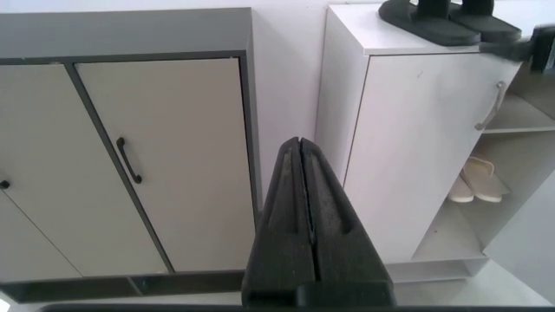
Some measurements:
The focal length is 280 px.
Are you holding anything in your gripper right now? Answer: No, my gripper doesn't appear to be holding anything.
Work out how far the metal handle seen at (494,109) is from the camera's viewpoint. Answer: roughly 44.5 cm
Estimate how far from the lens the surface at (145,92) is. Answer: roughly 40.0 cm
Need depth of the surface at (26,22) from the camera. Answer: roughly 48.9 cm
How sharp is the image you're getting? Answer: Slightly soft, but clear enough.
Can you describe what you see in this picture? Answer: A dark gripper points towards a grey-framed cabinet with pale doors on the left and a white cabinet on the right with light-coloured slippers on an open shelf.
What is the distance between the metal handle seen at (494,109) and the surface at (191,223), measured point to point? Answer: roughly 58.5 cm
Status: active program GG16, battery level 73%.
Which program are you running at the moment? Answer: I'm running program GG16.
